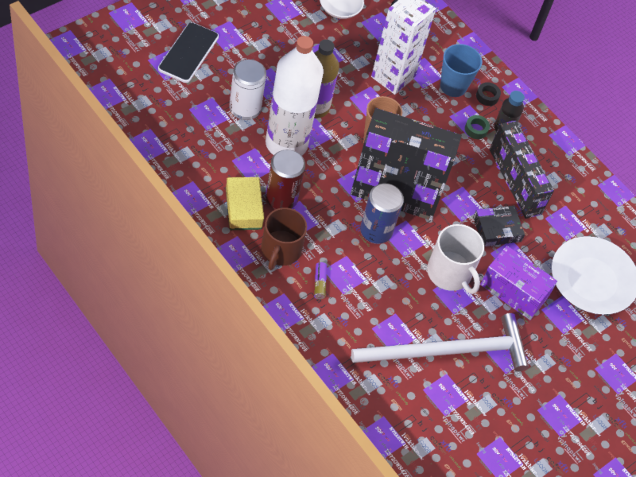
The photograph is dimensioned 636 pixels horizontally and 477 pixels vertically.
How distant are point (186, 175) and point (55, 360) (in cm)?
88.2

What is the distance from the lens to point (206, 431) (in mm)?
2846

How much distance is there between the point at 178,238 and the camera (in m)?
2.379

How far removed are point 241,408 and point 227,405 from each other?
0.241 ft

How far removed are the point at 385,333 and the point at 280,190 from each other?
1.120 feet

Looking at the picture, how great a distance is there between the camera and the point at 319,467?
7.689ft

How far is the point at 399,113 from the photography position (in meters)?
2.542

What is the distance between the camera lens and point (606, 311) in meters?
2.452

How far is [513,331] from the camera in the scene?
239.3 centimetres

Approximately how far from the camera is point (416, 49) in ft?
8.572

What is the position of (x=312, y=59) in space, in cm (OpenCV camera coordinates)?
(-1.0, -33.4, 235.8)

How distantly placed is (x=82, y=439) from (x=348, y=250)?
3.243ft

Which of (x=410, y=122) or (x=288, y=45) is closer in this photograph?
(x=410, y=122)

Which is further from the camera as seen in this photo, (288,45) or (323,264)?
(288,45)

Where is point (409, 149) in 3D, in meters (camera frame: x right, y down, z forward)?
(0.172, -0.166, 2.372)

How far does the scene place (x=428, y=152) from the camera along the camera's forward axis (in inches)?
93.01

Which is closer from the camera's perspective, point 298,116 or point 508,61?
point 298,116

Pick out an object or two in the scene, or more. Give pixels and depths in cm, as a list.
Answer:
- can (285,179): 240.7 cm
- box (406,160): 240.2 cm
